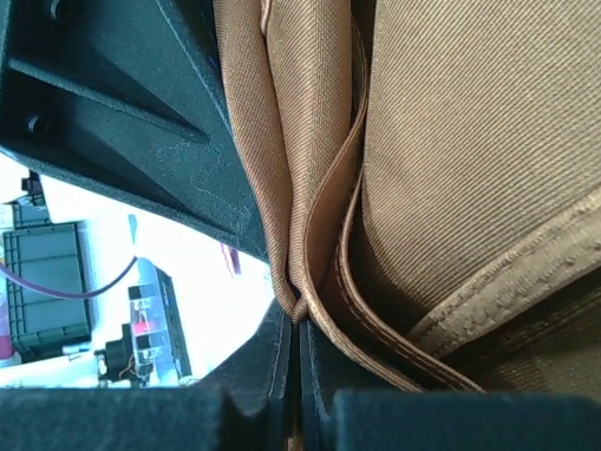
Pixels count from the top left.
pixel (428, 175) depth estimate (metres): 0.094
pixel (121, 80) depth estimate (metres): 0.120
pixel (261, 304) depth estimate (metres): 0.213
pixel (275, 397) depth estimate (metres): 0.070
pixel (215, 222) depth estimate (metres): 0.123
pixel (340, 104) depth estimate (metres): 0.109
